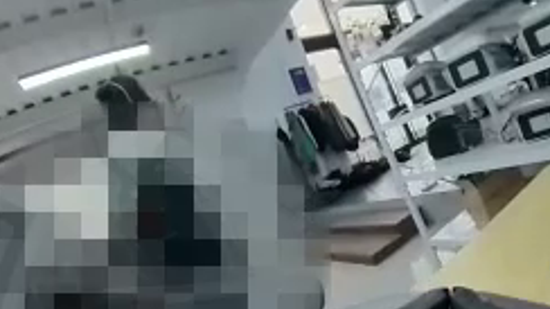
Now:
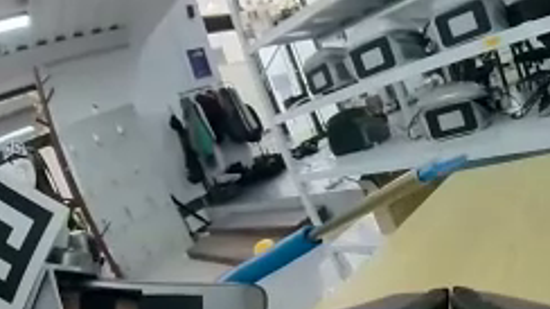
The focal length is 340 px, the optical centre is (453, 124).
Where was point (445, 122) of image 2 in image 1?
[536, 125]
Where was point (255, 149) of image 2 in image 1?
[353, 157]
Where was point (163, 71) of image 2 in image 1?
[268, 88]
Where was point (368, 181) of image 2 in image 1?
[466, 181]
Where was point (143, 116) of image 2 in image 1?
[252, 129]
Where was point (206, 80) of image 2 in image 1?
[307, 95]
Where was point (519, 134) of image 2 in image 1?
out of view
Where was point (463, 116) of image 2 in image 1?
out of view
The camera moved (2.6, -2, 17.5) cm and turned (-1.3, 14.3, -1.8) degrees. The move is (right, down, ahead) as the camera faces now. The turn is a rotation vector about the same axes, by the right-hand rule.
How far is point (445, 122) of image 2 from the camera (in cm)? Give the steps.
Match in image 1: (536, 125)
Lens distortion: small
Without the rotation = (536, 125) rotated by (1.3, -14.3, 1.8) degrees = (450, 119)
Shift in x = 450 - 445 = 5 px, too small to triangulate
Depth: about 159.2 cm
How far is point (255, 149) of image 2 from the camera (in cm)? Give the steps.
Match in image 1: (353, 157)
Lens distortion: too large to triangulate
Depth: about 488.3 cm
